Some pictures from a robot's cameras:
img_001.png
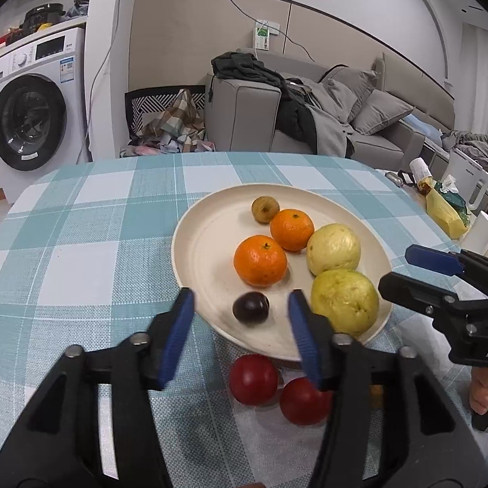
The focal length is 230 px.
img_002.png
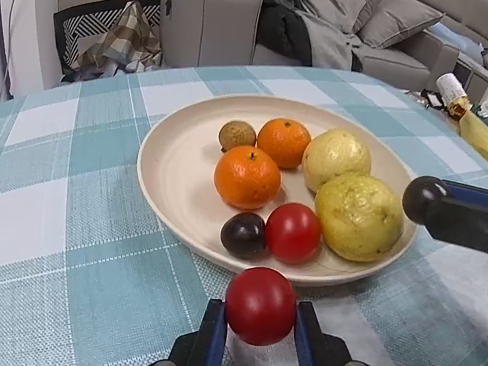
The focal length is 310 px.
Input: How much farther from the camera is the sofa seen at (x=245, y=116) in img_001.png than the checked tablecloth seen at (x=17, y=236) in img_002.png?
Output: 638 millimetres.
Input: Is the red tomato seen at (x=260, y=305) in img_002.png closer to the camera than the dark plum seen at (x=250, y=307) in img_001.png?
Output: Yes.
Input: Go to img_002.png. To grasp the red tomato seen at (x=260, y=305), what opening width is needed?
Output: 28 millimetres.
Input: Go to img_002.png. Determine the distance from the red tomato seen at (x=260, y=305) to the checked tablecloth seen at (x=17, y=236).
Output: 163 millimetres.
